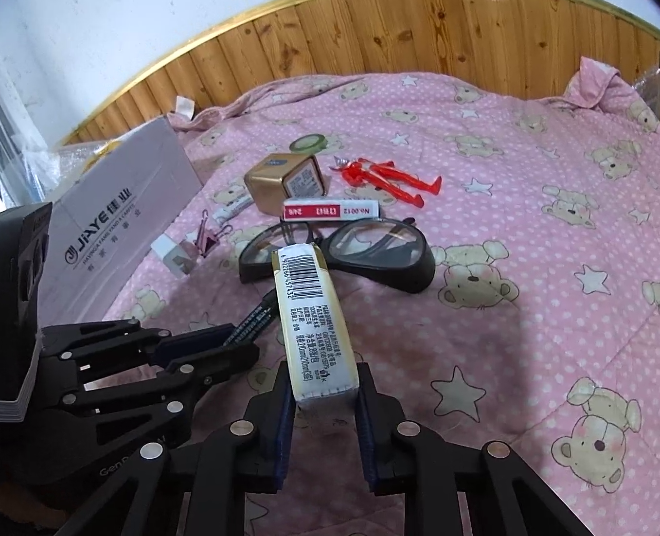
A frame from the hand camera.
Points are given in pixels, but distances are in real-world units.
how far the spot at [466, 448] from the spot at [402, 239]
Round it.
0.15 m
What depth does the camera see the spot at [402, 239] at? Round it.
0.20 m
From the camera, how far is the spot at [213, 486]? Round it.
0.05 m
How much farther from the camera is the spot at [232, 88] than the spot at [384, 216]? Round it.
0.31 m
